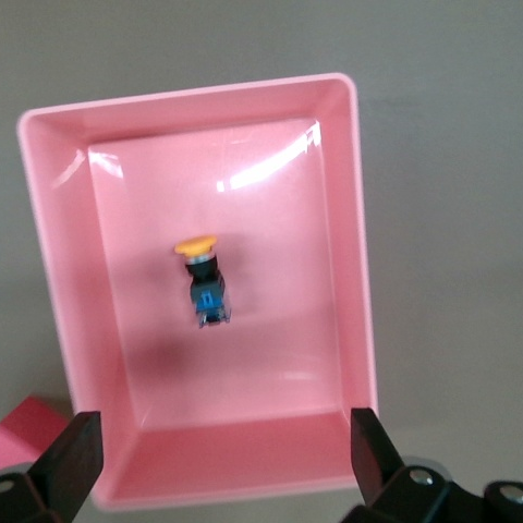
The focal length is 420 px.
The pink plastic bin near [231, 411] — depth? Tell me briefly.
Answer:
Roughly 440 millimetres from the viewpoint.
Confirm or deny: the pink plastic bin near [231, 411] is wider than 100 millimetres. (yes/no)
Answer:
Yes.
